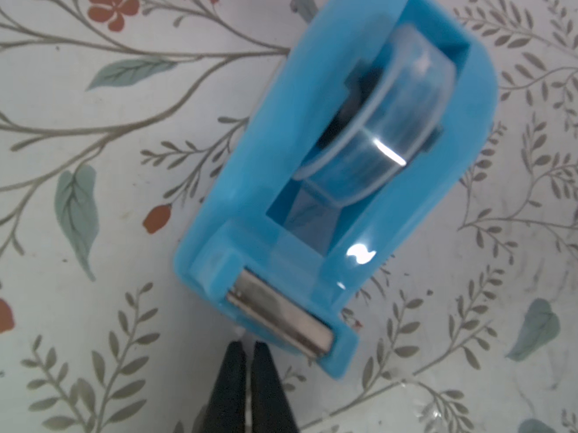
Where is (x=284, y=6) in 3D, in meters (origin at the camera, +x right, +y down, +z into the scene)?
(-0.002, -0.076, 0.110)

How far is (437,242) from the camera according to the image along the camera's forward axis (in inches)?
5.16

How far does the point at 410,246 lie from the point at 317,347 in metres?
0.074

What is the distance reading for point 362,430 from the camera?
0.117 metres

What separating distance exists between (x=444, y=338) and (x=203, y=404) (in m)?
0.101

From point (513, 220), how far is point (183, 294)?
0.143m

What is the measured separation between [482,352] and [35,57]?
0.194 metres

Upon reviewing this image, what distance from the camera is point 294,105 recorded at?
7.1 cm

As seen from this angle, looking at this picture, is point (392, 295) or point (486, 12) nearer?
point (392, 295)

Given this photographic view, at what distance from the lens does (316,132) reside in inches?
2.87

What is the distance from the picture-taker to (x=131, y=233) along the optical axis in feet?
0.294

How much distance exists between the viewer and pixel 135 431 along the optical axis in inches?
3.53

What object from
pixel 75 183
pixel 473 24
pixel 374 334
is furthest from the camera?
pixel 473 24

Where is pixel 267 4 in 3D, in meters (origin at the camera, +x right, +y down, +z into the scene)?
(-0.008, -0.076, 0.107)

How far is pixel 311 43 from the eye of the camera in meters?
0.069

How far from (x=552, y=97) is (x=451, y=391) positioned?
0.447 feet

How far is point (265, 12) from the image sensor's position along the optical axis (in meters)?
0.107

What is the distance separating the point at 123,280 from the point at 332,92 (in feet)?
0.263

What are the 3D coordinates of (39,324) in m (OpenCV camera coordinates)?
(-0.074, 0.030, 0.080)

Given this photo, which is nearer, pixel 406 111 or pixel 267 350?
pixel 406 111

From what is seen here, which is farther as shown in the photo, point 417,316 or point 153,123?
point 417,316

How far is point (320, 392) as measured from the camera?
111mm

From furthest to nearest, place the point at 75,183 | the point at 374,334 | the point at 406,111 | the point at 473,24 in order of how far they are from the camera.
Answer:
1. the point at 473,24
2. the point at 374,334
3. the point at 75,183
4. the point at 406,111
